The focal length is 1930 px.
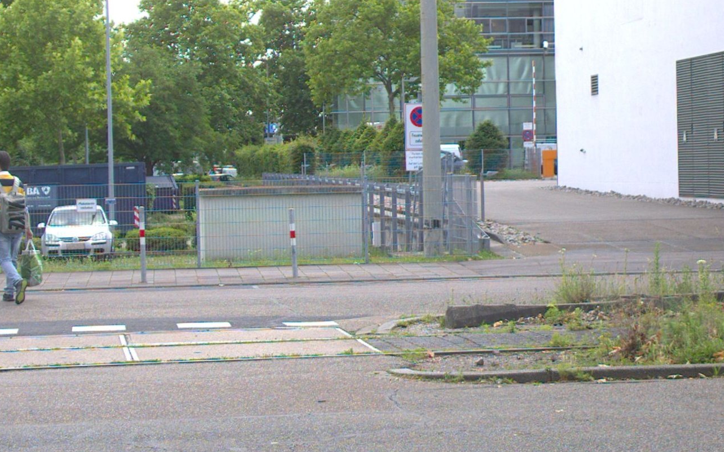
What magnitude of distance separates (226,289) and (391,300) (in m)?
3.13

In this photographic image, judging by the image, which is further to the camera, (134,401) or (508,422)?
(134,401)

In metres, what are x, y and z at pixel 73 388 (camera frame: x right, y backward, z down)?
(-2.05, -13.79, 1.15)

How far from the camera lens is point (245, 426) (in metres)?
11.0

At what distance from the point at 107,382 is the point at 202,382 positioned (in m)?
0.70

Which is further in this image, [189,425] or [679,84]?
[679,84]

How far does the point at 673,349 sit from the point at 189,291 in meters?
10.8

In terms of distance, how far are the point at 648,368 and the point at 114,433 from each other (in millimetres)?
4744

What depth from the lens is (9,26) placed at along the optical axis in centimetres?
6888

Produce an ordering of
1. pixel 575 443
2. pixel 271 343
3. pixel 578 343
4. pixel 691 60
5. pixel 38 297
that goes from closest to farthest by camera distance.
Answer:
pixel 575 443
pixel 578 343
pixel 271 343
pixel 38 297
pixel 691 60

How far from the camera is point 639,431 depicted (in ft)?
35.0

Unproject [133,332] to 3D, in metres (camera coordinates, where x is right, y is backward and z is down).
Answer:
(-2.14, -18.12, 0.99)

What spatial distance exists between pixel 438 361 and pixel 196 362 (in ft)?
6.29

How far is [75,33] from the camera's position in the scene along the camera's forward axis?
67583mm

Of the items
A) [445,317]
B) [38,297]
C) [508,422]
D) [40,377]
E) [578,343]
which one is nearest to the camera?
[508,422]

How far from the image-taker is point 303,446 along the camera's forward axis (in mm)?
10283

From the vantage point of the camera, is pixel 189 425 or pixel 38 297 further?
pixel 38 297

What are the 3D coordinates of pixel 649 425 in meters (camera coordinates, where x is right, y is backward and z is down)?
(1.64, -10.99, 1.12)

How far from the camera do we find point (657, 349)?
1471cm

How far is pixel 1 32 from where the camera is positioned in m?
69.5

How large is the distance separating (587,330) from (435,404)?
5240 mm

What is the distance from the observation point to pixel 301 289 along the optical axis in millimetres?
24371

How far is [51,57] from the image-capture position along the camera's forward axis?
69496 millimetres
